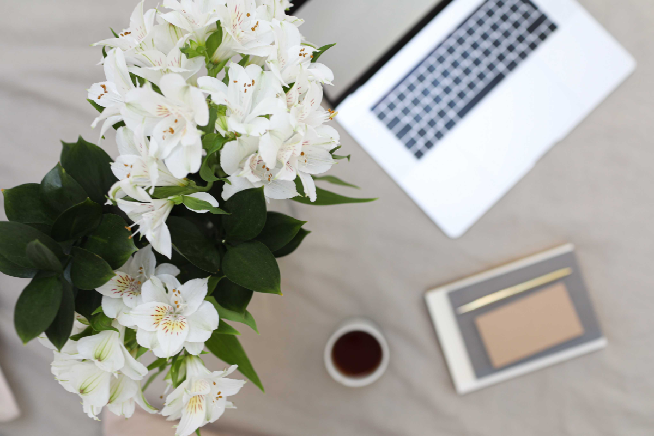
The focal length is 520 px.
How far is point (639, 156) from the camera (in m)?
0.71
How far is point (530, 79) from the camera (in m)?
0.69
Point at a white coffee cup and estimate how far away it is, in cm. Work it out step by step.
Position in the image: (349, 328)
Edges: (350, 387), (363, 318)
Size in the image = √((363 − 350)² + (387 − 318)²) = 70 px
Actual size ≈ 8.3 cm
Distance = focal length × actual size ÷ size in the image = 520 × 8.3 ÷ 70 = 61.7 cm
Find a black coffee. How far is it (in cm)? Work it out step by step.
Position in the image: (356, 353)
Edges: (331, 354), (381, 353)
Size in the image = √((381 − 331)² + (354 − 353)²) = 50 px
Actual size ≈ 6.2 cm
Distance = focal length × actual size ÷ size in the image = 520 × 6.2 ÷ 50 = 64.5 cm
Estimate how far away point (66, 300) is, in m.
0.35
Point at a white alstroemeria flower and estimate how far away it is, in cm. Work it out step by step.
Position in the image: (152, 215)
Edges: (107, 203), (216, 206)
Size in the image = √((216 − 107)² + (206 − 203)²) = 109 px
Actual size ≈ 7.0 cm
Distance = focal length × actual size ÷ size in the image = 520 × 7.0 ÷ 109 = 33.4 cm
